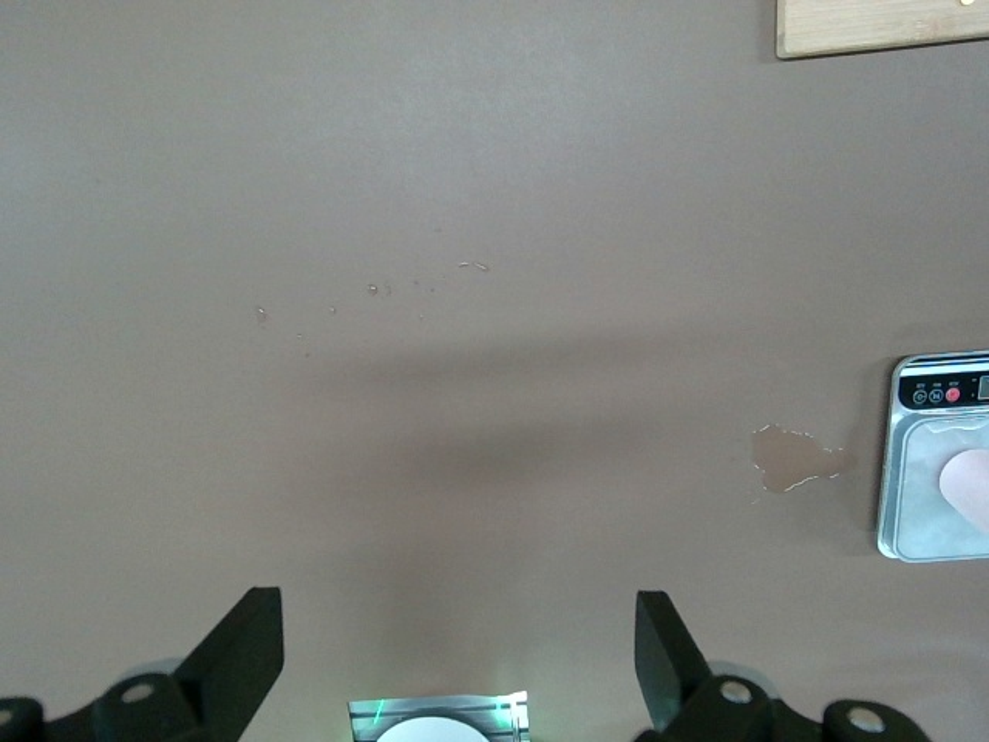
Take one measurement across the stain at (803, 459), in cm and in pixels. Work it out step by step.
Actual size: about 9.8 cm
Edge pixels: (753, 459), (855, 459)
Apparent size = 855 - 753 = 102 px
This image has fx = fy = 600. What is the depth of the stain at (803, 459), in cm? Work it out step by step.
Distance = focal length * actual size / apparent size = 600 * 9.8 / 102 = 57.6 cm
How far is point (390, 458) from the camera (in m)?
0.565
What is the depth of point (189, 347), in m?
0.537
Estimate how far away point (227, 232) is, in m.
0.510
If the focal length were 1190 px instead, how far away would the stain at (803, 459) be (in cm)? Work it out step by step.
Distance = focal length * actual size / apparent size = 1190 * 9.8 / 102 = 114.3 cm
